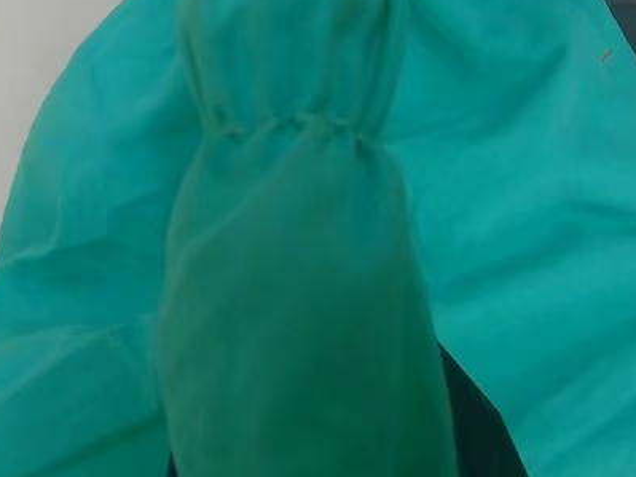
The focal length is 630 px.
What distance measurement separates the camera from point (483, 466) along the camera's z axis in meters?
0.069

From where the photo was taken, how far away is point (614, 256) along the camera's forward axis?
127 millimetres

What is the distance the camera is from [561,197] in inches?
5.03

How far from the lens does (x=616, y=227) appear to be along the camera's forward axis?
130 mm

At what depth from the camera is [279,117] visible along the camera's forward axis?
0.233ft
